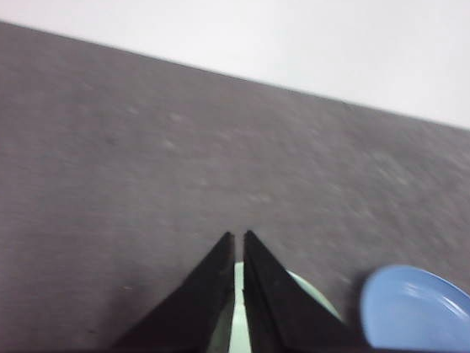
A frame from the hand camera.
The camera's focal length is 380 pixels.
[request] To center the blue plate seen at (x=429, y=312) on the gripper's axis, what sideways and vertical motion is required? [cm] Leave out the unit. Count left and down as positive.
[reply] [-21.8, +25.8]
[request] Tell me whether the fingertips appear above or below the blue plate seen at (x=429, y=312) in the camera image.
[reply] above
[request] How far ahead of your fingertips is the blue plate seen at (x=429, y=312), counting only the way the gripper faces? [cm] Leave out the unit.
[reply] 24.4
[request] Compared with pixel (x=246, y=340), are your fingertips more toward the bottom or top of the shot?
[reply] top
